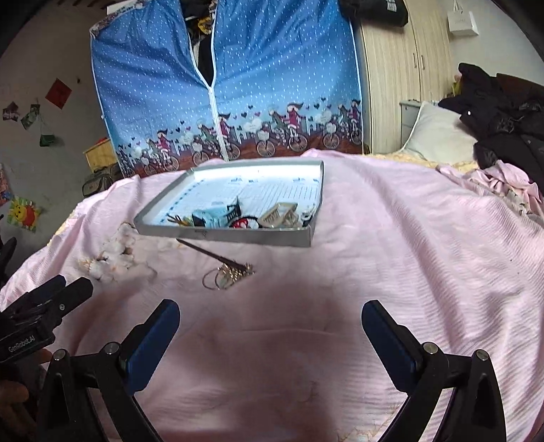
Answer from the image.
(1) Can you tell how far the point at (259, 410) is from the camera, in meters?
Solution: 0.110
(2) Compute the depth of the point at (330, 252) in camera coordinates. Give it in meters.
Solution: 0.264
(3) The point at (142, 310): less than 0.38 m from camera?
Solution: Yes.
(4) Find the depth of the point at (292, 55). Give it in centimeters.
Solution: 83.0
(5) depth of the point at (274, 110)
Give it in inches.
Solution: 38.8
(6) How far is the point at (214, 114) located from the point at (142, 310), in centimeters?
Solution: 104.4
